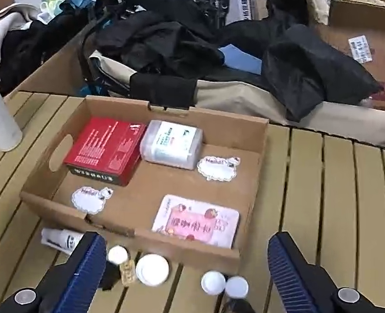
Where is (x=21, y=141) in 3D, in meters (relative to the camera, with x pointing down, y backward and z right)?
(-0.030, -0.537, -0.343)

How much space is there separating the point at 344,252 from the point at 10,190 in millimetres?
543

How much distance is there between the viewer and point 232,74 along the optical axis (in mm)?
663

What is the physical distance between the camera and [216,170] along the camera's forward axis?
454 mm

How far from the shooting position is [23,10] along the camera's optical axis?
0.717 metres

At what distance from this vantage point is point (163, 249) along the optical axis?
33.8cm

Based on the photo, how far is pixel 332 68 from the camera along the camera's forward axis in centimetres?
43.5

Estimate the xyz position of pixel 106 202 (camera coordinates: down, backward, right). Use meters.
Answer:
(0.068, -0.432, -0.128)

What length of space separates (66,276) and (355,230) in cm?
40.3

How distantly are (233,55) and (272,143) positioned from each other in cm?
33.3

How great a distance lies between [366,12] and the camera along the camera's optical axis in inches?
17.67

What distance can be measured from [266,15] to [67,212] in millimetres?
796

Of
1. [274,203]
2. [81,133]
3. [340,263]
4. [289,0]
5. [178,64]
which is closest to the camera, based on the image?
[340,263]

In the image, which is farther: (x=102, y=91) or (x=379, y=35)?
(x=102, y=91)

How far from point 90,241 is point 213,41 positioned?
751 mm

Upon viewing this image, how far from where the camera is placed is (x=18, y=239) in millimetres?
400

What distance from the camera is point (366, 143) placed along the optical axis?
471 millimetres

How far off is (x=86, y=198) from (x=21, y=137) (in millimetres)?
235

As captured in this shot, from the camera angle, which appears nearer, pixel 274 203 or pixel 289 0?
pixel 274 203

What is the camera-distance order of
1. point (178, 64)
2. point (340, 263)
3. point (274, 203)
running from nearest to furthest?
point (340, 263)
point (274, 203)
point (178, 64)

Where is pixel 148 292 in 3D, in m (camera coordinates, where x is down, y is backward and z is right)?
(0.169, -0.346, -0.055)

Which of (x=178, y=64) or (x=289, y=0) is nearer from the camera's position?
(x=178, y=64)

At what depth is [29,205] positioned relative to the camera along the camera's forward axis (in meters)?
0.380
